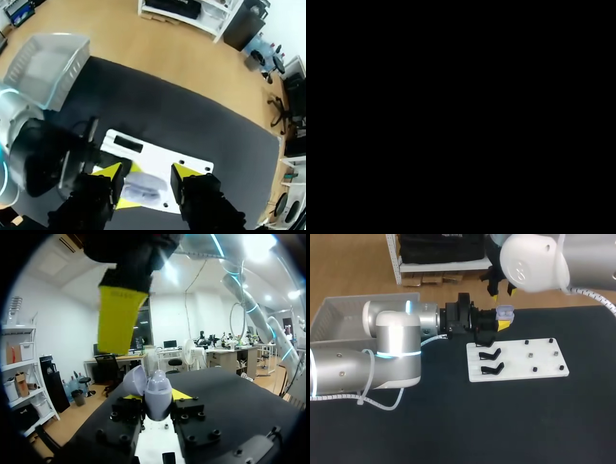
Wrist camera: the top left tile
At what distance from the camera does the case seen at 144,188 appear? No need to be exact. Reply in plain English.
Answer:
Looking through the camera, the case seen at 144,188 is about 129 millimeters away.
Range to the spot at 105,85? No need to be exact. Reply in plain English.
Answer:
From the viewpoint of this photo, the spot at 105,85 is 354 millimeters away.
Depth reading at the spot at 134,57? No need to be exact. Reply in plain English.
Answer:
In camera coordinates, the spot at 134,57 has a depth of 1266 millimeters.
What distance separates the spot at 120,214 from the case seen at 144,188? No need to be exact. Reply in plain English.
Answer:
Going straight from the spot at 120,214 to the case seen at 144,188 covers 233 millimeters.
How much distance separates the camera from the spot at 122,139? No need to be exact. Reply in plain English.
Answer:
Looking through the camera, the spot at 122,139 is about 289 millimeters away.
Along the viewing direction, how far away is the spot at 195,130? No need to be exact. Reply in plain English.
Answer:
Measured from the camera, the spot at 195,130 is 349 millimeters away.
